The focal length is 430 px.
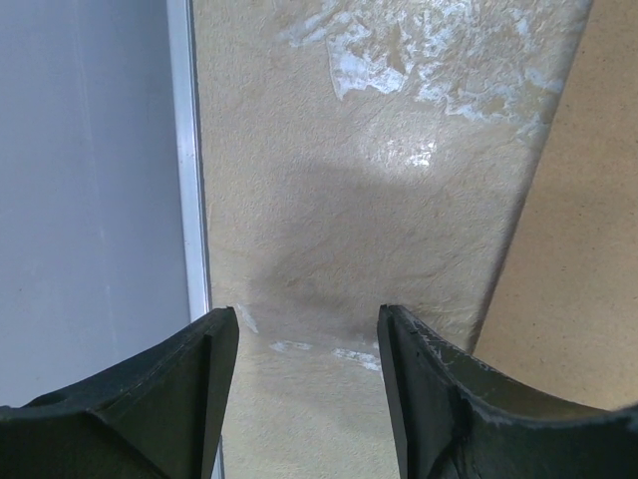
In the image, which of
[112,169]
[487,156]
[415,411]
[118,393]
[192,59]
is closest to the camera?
[118,393]

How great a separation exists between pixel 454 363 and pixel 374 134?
0.253ft

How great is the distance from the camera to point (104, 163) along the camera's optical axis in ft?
0.56

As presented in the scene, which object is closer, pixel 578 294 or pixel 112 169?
pixel 578 294

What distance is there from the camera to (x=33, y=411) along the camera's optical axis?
6.2 cm

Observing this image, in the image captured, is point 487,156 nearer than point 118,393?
No

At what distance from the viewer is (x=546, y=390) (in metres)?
0.14

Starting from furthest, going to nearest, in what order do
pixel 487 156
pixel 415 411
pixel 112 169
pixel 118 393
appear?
pixel 112 169
pixel 487 156
pixel 415 411
pixel 118 393

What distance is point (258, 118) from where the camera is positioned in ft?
0.49

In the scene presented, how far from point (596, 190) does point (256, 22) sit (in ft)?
0.39

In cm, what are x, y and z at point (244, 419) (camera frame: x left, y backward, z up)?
(3.2, -18.5, -7.8)

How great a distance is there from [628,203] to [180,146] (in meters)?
0.16

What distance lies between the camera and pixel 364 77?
135 millimetres

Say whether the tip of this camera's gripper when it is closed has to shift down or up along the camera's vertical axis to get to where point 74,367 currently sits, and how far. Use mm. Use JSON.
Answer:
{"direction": "down", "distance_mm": 26}

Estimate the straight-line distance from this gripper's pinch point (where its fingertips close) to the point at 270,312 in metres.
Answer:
0.03

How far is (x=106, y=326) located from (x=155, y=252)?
38mm

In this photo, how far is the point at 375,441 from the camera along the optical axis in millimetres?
167

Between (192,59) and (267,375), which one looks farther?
(267,375)

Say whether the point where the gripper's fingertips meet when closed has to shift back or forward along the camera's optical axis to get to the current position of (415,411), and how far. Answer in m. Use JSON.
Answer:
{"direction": "back", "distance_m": 0.042}

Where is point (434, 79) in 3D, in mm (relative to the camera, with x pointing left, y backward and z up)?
(-35, -128, 48)

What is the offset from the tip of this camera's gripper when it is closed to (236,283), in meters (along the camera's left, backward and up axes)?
(0.029, -0.020, 0.009)

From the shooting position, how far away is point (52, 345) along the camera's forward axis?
0.17 m

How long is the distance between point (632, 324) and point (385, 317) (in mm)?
76

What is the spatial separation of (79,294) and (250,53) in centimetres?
11.5

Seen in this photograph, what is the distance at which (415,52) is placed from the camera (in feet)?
0.42

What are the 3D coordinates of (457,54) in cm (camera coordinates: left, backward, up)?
(-4.1, -12.4, 5.4)

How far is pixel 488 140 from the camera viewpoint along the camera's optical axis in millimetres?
127
